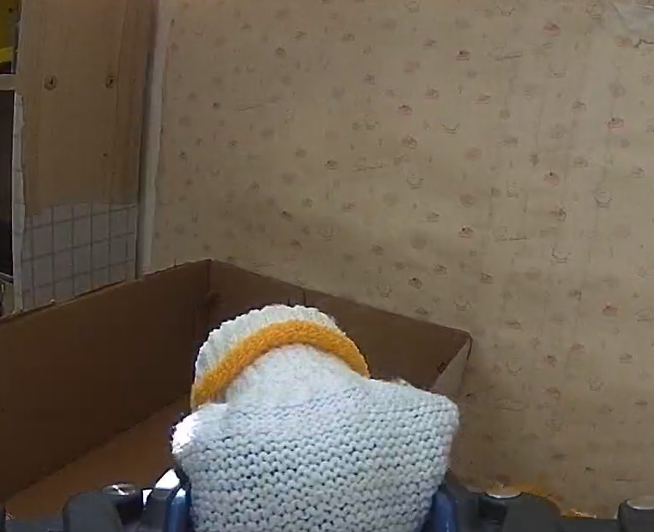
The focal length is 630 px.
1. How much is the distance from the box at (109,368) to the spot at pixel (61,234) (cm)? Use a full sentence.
A string stretched from the box at (109,368) to the spot at pixel (61,234) would measure 12.5cm.
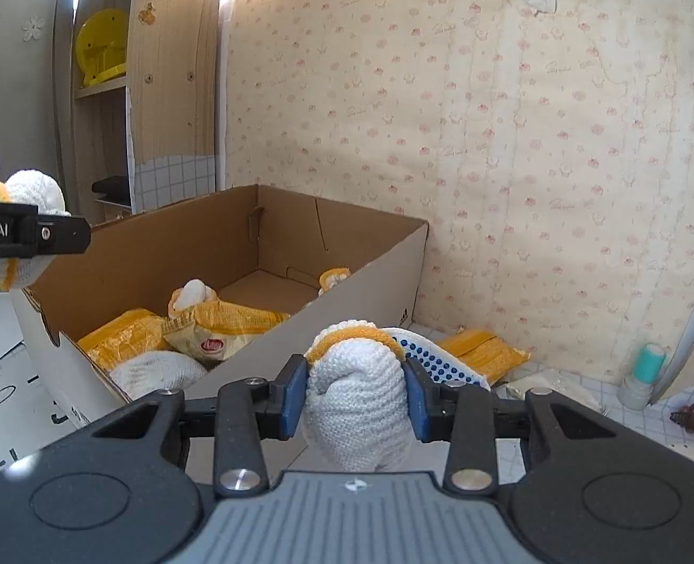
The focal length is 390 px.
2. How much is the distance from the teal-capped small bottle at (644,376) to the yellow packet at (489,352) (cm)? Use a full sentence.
A string stretched from the teal-capped small bottle at (644,376) to the yellow packet at (489,352) would measure 16.3cm.
